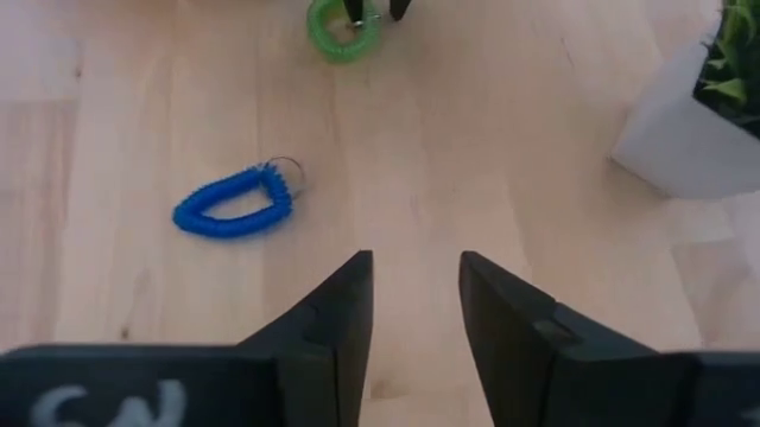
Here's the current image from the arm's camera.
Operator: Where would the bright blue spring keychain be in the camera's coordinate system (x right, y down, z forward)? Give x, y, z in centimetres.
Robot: (-6.0, -1.9, 20.1)
